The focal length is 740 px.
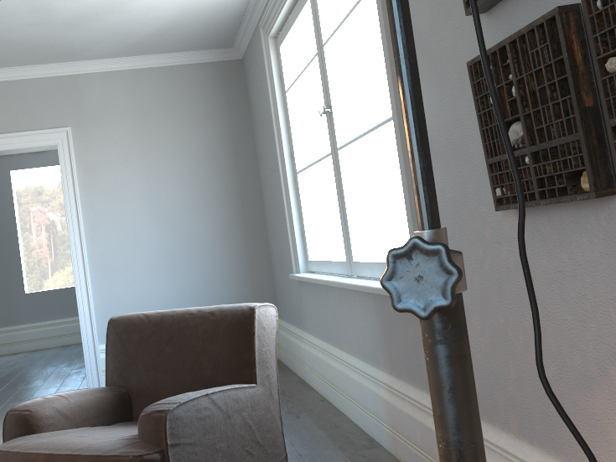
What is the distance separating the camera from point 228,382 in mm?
2866

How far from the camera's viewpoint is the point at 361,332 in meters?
3.80

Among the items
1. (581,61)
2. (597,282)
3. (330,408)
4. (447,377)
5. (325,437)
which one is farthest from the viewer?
(330,408)

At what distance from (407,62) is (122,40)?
5.63 m

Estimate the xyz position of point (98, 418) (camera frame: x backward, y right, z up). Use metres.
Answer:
(-2.94, -0.83, -0.74)

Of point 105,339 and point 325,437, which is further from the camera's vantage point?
point 105,339

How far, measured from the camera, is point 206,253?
6.41 m

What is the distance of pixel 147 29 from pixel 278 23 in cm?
127

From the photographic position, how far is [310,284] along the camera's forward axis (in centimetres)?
491

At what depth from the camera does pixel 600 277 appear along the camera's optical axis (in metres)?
1.70

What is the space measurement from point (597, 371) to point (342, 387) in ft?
8.36

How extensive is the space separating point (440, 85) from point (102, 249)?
14.5ft

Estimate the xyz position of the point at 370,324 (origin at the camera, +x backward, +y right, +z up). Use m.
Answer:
(-3.63, 0.30, -0.45)

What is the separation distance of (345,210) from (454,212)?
4.96 feet

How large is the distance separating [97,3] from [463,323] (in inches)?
191

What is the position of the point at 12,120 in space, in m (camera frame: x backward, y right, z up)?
(-6.11, -2.47, 0.92)

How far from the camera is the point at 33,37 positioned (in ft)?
17.6

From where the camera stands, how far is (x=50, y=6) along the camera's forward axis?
15.7ft

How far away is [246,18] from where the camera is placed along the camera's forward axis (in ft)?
18.3

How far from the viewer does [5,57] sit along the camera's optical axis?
5753 mm

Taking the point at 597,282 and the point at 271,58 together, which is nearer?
the point at 597,282

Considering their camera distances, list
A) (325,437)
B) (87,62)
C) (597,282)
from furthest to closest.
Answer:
(87,62) → (325,437) → (597,282)

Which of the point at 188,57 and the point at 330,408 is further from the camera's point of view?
the point at 188,57
